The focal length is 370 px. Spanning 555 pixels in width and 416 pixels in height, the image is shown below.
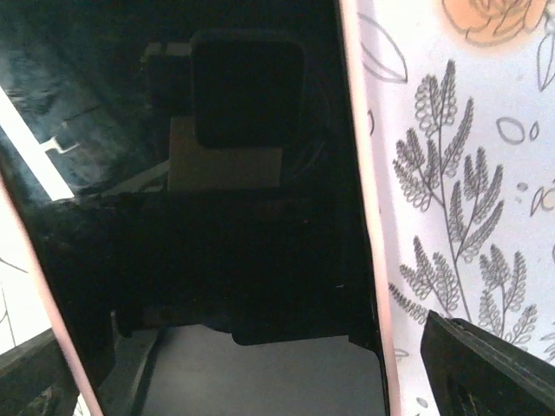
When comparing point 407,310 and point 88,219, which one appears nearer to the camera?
point 88,219

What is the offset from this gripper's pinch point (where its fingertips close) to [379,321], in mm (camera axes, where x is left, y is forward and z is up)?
(-32, 8, 4)

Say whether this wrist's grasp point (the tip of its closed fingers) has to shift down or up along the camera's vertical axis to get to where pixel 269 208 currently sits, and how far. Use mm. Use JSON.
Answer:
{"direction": "up", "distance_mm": 35}

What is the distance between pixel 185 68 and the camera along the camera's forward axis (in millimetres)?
78

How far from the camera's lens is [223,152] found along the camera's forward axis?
84mm

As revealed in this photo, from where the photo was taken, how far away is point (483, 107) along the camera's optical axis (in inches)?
3.61

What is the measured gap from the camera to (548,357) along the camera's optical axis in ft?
0.388

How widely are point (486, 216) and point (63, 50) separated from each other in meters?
0.108

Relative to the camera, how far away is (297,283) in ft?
0.315

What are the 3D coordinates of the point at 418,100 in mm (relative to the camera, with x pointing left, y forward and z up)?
(-33, 89, 25)

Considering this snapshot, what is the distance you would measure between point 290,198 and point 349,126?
0.021 meters

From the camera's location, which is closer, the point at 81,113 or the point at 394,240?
the point at 81,113

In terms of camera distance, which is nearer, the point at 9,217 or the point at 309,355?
the point at 9,217

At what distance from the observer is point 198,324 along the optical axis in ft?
0.311

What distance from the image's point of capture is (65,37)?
73 millimetres

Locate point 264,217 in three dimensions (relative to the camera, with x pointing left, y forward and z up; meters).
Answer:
(0.003, 0.090, -0.002)

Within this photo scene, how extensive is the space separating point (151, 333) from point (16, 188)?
0.155 feet

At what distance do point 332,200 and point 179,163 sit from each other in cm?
3.8

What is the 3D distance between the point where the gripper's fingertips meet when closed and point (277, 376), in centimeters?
1.5

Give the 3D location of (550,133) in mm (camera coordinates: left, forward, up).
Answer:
(-68, 97, 18)

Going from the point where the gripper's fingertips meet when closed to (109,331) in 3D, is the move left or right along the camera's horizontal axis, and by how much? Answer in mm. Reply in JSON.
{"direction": "left", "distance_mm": 38}

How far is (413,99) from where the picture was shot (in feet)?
0.291

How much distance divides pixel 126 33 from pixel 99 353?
0.077 meters

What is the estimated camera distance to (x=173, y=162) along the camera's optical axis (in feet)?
0.273

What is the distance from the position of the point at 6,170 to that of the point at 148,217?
33 millimetres
